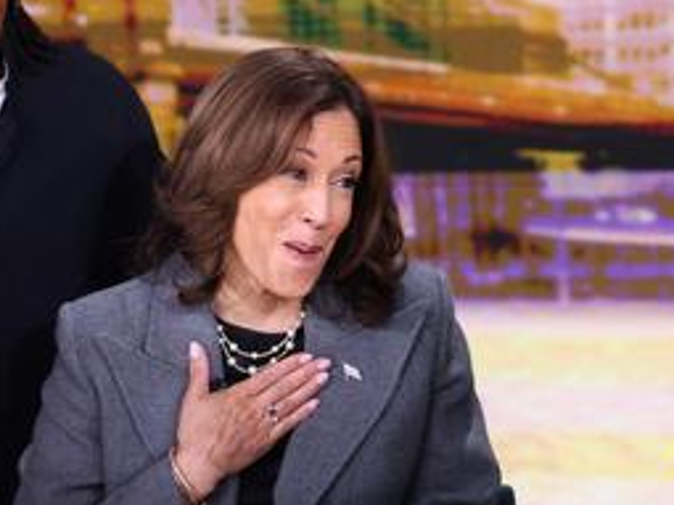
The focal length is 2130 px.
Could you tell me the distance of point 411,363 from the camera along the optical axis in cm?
255

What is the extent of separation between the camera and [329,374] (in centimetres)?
250

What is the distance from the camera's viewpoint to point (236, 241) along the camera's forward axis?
252 cm

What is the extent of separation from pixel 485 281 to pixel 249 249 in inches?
125

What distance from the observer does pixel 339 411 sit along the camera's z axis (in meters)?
2.48

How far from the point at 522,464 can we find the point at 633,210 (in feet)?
2.38

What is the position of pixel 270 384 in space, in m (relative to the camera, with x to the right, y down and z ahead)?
(-0.08, 0.15, 2.43)

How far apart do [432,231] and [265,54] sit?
3.12m

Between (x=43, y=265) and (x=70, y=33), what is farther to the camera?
(x=70, y=33)

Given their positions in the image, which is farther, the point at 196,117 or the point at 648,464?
the point at 648,464

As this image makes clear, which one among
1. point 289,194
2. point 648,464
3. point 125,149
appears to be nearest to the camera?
point 289,194

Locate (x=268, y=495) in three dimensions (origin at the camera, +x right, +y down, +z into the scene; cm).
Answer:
(-8, 28, 248)

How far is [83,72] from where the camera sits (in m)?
2.98

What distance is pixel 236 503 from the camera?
2458 mm

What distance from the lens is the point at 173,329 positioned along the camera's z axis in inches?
98.8

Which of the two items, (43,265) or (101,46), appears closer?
(43,265)

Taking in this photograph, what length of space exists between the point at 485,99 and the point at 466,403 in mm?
3020

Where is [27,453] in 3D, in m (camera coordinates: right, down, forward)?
(-0.36, 0.24, 2.50)

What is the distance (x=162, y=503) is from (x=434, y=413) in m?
0.39

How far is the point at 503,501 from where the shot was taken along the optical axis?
2687 mm

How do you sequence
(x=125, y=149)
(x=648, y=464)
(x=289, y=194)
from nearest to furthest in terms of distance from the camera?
1. (x=289, y=194)
2. (x=125, y=149)
3. (x=648, y=464)

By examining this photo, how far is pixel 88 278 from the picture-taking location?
2.89 metres

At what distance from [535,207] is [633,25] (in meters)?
0.53
